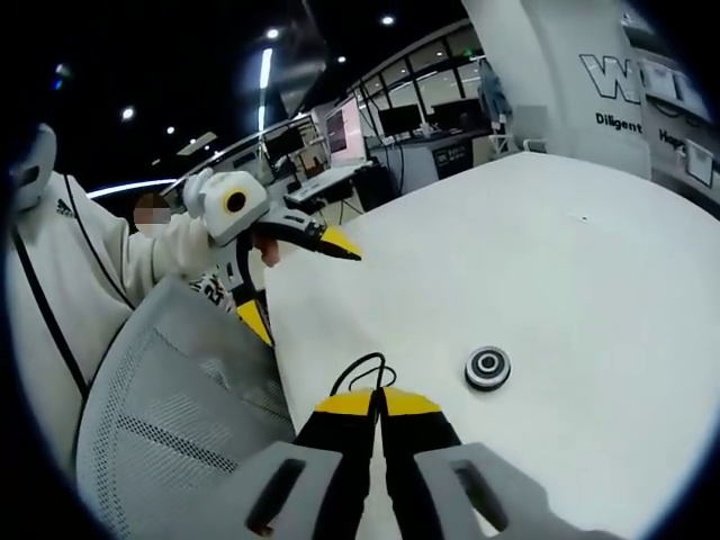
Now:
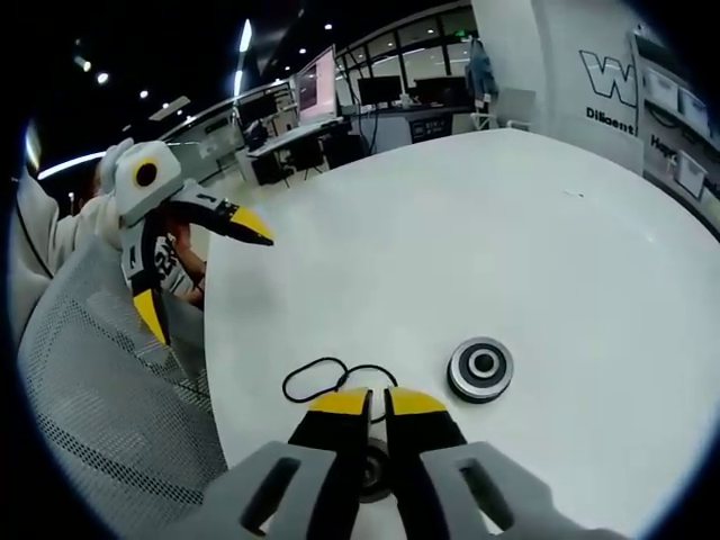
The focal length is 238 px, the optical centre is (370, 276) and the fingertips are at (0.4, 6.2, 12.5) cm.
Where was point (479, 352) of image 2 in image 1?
[485, 356]
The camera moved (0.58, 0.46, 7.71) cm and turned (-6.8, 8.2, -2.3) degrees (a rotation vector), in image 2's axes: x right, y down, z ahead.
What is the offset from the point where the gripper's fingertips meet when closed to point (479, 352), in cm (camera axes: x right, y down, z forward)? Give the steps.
Same point in image 1: (485, 356)
Lens distortion: too large to triangulate
Depth by eye ≈ 13.2 cm
Right of the camera ≈ 6.8 cm
Down from the camera ≈ 4.7 cm
From the fingertips = (right, down, depth) - fingertips = (6.8, 4.7, 13.2) - (0.4, 6.2, 12.5) = (6.4, -1.5, 0.7) cm
Would the fingertips close on that exact spot? no
